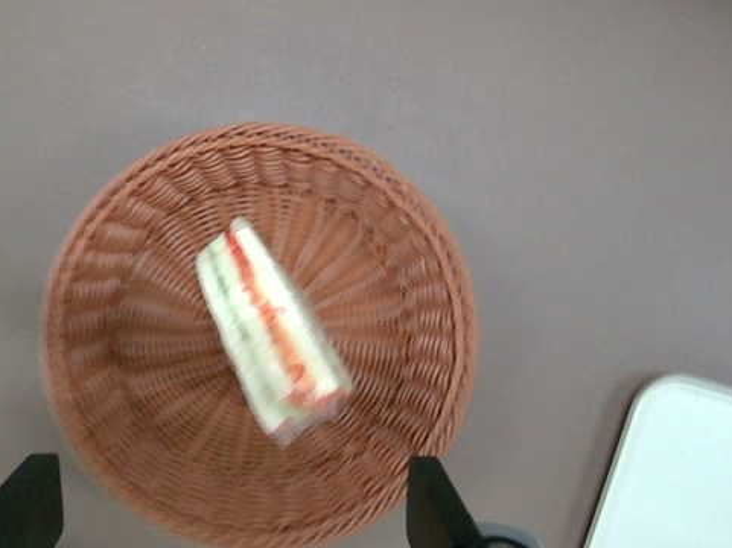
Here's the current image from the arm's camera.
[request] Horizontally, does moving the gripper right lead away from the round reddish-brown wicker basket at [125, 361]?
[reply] Yep
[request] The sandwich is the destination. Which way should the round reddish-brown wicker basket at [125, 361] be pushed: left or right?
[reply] Right
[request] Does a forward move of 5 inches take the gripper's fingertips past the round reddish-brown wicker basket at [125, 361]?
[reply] Nope
